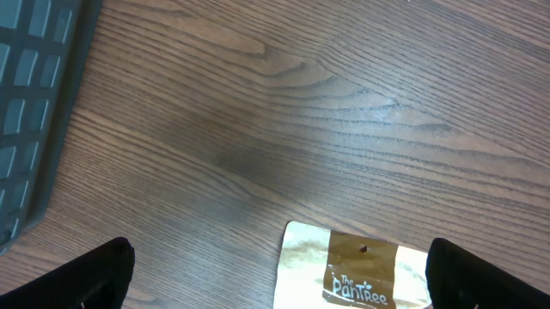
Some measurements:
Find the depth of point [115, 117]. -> Point [115, 117] is at a depth of 271 mm.
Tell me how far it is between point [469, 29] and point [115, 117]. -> From point [469, 29] to point [115, 117] it is 338 mm.
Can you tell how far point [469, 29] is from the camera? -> Point [469, 29] sits 245 mm from the camera.
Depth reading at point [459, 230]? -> The distance from the camera to point [459, 230] is 272 mm.
